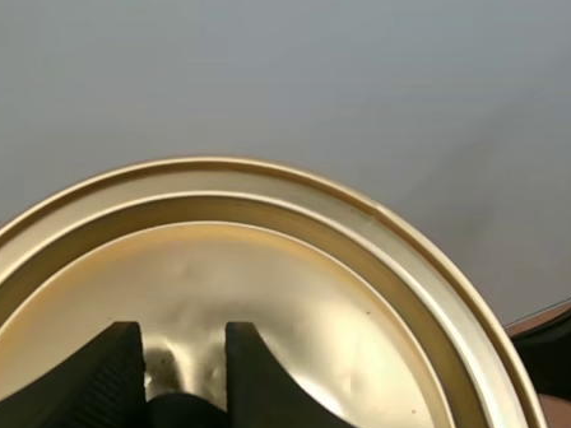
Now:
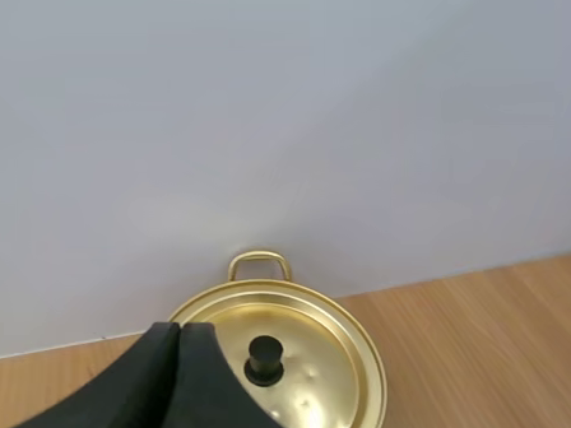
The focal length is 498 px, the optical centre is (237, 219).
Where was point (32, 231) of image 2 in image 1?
hidden
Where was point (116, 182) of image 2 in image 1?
hidden
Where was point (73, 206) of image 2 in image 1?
hidden
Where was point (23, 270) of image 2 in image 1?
out of view
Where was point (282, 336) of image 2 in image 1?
out of view
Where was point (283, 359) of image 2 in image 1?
out of view
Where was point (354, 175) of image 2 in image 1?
hidden
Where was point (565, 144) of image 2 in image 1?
out of view
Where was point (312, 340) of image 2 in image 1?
out of view
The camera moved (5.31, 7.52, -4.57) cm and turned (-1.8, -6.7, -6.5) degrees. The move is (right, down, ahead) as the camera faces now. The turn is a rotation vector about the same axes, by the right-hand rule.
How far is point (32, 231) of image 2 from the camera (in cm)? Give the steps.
Match in image 1: hidden, so can't triangulate
Estimated depth ≈ 35.6 cm
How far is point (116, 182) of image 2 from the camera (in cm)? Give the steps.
Match in image 1: hidden, so can't triangulate
Estimated depth ≈ 34.6 cm
